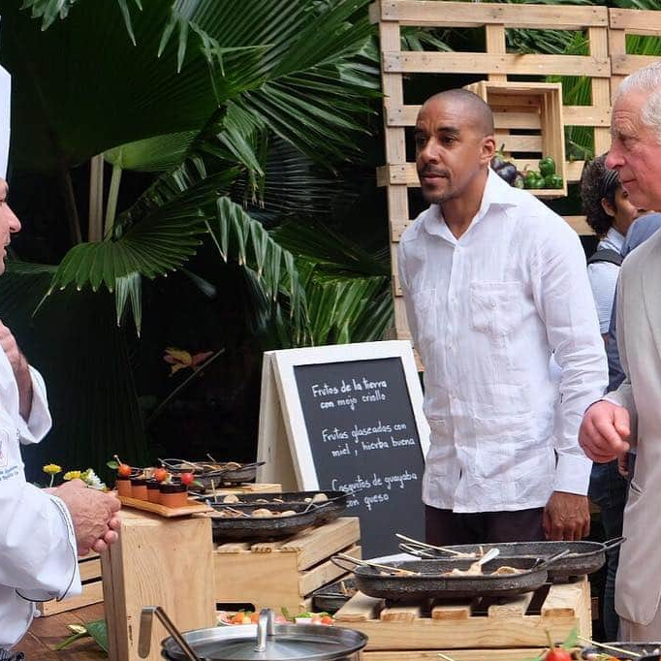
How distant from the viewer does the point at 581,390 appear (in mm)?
3436

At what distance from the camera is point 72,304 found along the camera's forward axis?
4634mm

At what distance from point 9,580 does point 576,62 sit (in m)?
5.02

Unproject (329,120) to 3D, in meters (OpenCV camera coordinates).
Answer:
(-0.01, -0.82, 5.44)

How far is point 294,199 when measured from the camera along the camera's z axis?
21.1ft

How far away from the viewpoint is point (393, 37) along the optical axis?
5722mm

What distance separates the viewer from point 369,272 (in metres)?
6.06

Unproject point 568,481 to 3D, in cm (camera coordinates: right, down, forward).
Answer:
(60, 38, 342)

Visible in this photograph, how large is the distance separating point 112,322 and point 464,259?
5.21 feet

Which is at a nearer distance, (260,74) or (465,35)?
(260,74)

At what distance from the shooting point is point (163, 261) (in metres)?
4.45

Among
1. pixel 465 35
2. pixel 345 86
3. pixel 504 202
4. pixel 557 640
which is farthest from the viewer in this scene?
pixel 465 35

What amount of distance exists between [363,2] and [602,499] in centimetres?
220

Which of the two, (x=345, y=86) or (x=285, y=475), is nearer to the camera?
(x=285, y=475)

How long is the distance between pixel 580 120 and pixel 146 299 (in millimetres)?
2164

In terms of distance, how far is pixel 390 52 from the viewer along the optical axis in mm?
5699

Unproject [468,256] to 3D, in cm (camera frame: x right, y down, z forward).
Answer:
(36, -20, 363)

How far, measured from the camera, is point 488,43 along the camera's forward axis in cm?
607

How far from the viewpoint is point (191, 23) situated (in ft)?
14.9

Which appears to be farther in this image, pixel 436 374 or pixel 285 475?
pixel 285 475

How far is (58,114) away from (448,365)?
1.77 m

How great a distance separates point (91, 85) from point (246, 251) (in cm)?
112

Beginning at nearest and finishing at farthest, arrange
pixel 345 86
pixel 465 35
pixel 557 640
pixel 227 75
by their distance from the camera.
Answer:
1. pixel 557 640
2. pixel 227 75
3. pixel 345 86
4. pixel 465 35
